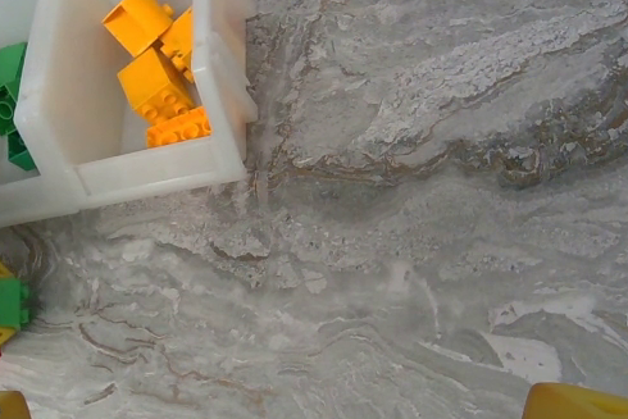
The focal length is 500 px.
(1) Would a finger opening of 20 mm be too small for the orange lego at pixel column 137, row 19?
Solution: yes
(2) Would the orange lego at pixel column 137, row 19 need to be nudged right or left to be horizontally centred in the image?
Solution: right
